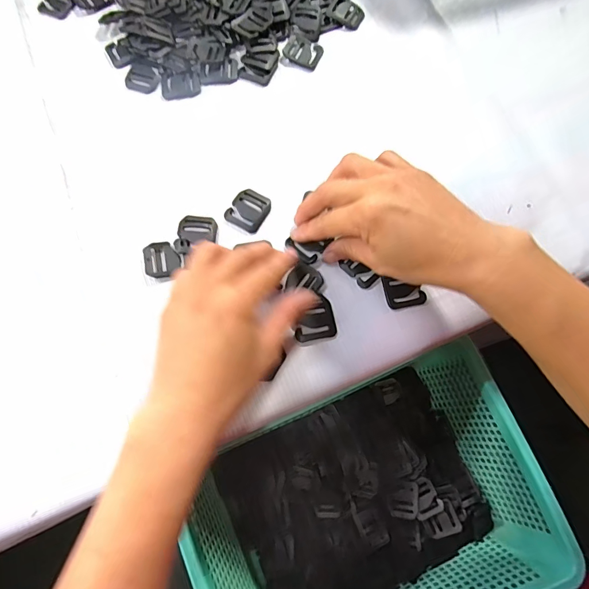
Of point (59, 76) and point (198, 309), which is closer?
point (198, 309)

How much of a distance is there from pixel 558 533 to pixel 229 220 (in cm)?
39.2

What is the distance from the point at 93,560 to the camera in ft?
0.63

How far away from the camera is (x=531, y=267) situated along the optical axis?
22.6 centimetres

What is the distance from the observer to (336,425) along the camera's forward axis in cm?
41.3

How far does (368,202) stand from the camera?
0.24 m

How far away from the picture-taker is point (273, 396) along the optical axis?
276 millimetres

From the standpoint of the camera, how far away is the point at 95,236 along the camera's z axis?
31.6cm

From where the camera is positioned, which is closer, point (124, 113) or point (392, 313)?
point (392, 313)

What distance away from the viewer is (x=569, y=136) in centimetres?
34.5

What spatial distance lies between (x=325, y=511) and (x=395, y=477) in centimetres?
7.9

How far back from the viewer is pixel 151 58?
364 millimetres

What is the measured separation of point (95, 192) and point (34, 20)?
0.21 m

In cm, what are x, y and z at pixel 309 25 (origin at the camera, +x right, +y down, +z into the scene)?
(1.5, -26.2, 37.8)

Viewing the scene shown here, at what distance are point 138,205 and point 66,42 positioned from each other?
7.76 inches

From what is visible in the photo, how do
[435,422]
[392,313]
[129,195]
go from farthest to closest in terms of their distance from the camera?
[435,422] > [129,195] > [392,313]

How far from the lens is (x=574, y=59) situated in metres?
0.37

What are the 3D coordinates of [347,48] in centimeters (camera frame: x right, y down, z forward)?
(5.1, -23.8, 37.7)

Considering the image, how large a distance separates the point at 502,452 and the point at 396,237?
268 millimetres

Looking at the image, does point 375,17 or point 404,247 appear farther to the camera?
point 375,17

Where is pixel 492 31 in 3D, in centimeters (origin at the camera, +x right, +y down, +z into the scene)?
(19.8, -26.3, 38.9)

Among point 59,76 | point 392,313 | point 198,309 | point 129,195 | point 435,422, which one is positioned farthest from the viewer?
point 435,422

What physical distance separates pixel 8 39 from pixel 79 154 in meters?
0.16
